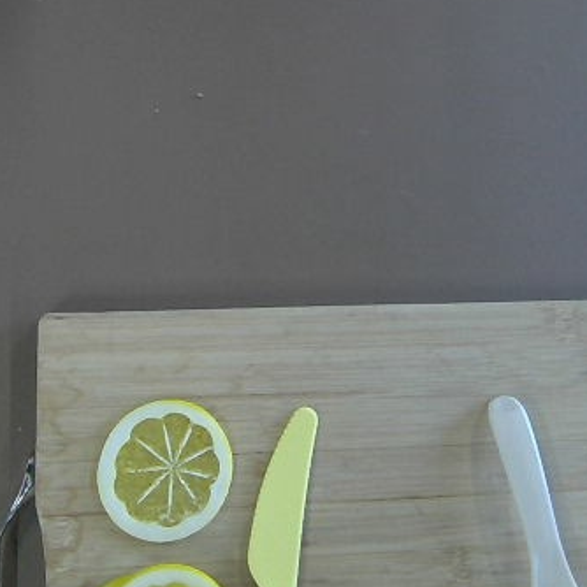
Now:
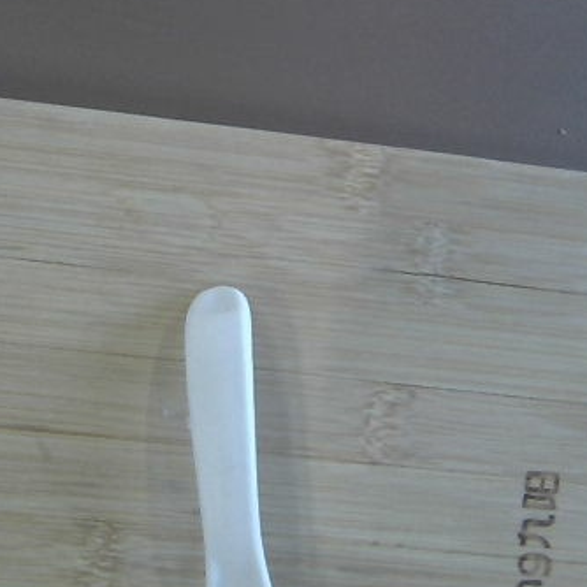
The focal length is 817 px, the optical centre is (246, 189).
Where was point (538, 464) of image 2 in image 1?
out of view
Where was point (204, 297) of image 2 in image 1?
[495, 404]
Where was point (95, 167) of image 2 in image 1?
[420, 338]
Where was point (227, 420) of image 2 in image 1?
[528, 472]
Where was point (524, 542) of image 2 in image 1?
out of view
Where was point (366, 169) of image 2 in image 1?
[565, 316]
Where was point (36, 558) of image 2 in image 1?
[424, 576]
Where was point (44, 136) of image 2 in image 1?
[390, 324]
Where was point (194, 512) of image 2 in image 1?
[507, 533]
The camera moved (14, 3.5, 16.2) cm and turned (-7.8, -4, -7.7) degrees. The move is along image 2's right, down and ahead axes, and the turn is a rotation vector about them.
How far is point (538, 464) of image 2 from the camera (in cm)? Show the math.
Match in image 1: out of view, so can't triangulate
Estimated depth ~ 22.5 cm
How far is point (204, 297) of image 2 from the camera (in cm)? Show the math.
Match in image 1: (495, 404)
Lens distortion: small
With the camera's turn undone = (495, 404) rotated by (7.8, 4, 7.7) degrees = (527, 327)
Parallax in x = 527 - 204 = 323 px
Pixels from centre = 527 - 246 = 281 px
Depth = (focal length * move right - pixels from centre * move ahead) / parallax = (817 * 14 - 281 * 16.2) / 323 = (11438 - 4552.2) / 323 = 6885.8 / 323 = 21.3 cm
